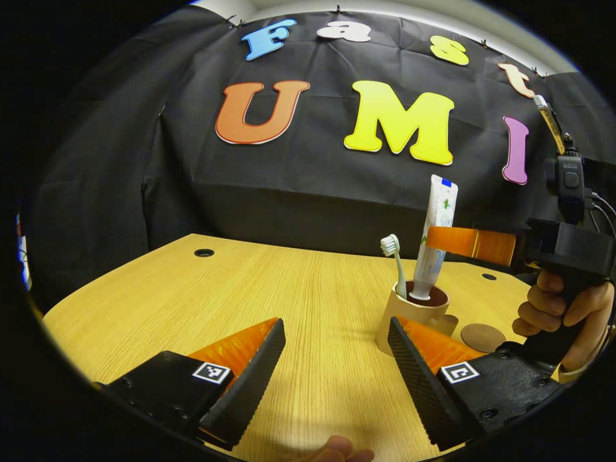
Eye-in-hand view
Prompt: Estimate the distance that separates the spot at pixel (379, 252) and the spot at pixel (278, 125). Answer in centimetres. Number only.
Response: 51.8

Prompt: For the log: distance between the spot at pixel (393, 101) and the spot at pixel (470, 103) in centimetres? Number only.
Response: 31.8

Prompt: Camera distance of the spot at pixel (470, 103) in centimetres? Number only.
Response: 45.4

Prompt: What is the Euclidean distance between the spot at pixel (444, 101) and the spot at pixel (457, 97) in centimetres? Number only.
Response: 7.7

Prompt: How far away does the spot at pixel (457, 97) sit from the point where this was shot in centimetres? Number only.
Response: 46.3

Prompt: Please report the distance between the lens and the spot at pixel (393, 101). Answer in centimetres. Number only.
Response: 50.6

Prompt: I want to know how far the spot at pixel (379, 252) is from the camera. Answer in centimetres. Number only.
Response: 58.9

Prompt: Give me the depth of the spot at pixel (444, 101). Answer in centimetres. Number only.
Response: 47.8

